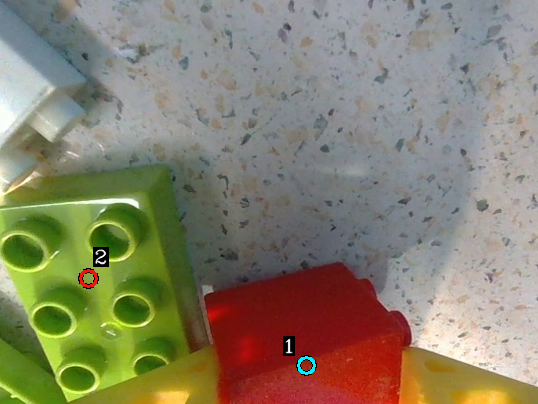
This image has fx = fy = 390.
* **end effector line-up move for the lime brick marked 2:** Left by 48 millimeters; up by 26 millimeters
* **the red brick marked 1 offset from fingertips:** Left by 2 millimeters; up by 12 millimeters; back by 11 millimeters
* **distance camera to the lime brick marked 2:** 81 millimeters
